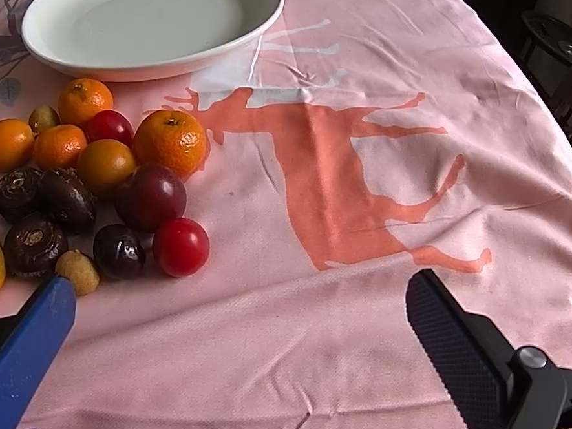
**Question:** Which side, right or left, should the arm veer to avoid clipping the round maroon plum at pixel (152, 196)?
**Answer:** right

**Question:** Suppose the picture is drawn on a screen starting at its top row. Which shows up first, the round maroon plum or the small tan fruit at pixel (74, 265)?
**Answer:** the round maroon plum

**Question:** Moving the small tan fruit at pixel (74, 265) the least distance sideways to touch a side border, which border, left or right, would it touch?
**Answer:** left

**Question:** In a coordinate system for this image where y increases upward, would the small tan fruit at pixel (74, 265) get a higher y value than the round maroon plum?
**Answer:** no

